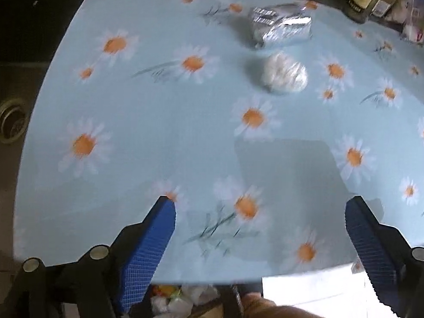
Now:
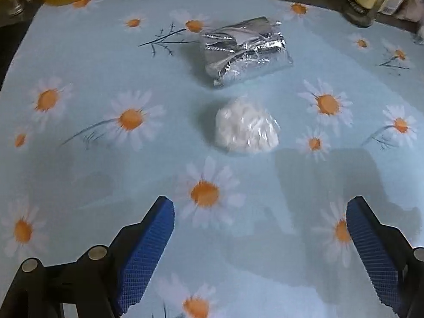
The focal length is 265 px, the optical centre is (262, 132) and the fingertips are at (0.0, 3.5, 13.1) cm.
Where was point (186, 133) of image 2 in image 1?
[237, 76]
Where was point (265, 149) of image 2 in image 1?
[297, 89]
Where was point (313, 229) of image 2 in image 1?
[332, 151]
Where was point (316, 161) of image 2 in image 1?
[330, 106]
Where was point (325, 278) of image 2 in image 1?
[343, 190]
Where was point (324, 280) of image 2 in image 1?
[342, 192]
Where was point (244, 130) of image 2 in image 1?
[286, 71]
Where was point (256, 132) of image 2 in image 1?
[293, 74]
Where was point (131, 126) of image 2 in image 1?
[194, 68]
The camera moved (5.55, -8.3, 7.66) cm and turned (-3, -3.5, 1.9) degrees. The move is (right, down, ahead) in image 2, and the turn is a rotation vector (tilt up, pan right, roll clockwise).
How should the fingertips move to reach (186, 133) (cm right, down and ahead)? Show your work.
Match in image 1: (237, 76)
Lens distortion: small
With the camera's turn undone = (237, 76) rotated by (3, 3.5, -1.9) degrees = (251, 62)
Parallax in y = 62 − 133 = -71 px
Pixels from centre = 62 − 132 = -70 px
Depth = (focal length × move down − pixels from centre × move ahead) / parallax = (265 × (-8.3) − (-70) × 7.66) / (-71) = (-2199.5 − (-536.2)) / (-71) = -1663.3 / (-71) = 23.4 cm
Right of the camera ≈ -6.9 cm
Down from the camera ≈ 0.1 cm
Offset = (right, down, depth) − fingertips = (-6.9, 0.1, 23.4) − (0.0, 3.5, 13.1) = (-6.9, -3.4, 10.3) cm
Between the fingers? no
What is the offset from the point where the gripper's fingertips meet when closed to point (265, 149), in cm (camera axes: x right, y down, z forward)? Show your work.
Match in image 1: (297, 89)
Lens distortion: small
With the camera's turn undone = (297, 89) rotated by (3, 3.5, -1.9) degrees = (312, 73)
Parallax in y = 73 − 149 = -76 px
Pixels from centre = 73 − 132 = -59 px
Depth = (focal length × move down − pixels from centre × move ahead) / parallax = (265 × (-8.3) − (-59) × 7.66) / (-76) = (-2199.5 − (-451.94)) / (-76) = -1747.56 / (-76) = 23.0 cm
Right of the camera = (x − centre x) × depth / focal length = (265 − 262) × 23.0 / 265 = 0.3 cm
Down from the camera = (y − centre y) × depth / focal length = (149 − 132) × 23.0 / 265 = 1.5 cm
Offset = (right, down, depth) − fingertips = (0.3, 1.5, 23.0) − (0.0, 3.5, 13.1) = (0.3, -2.0, 9.9) cm
Between the fingers? no
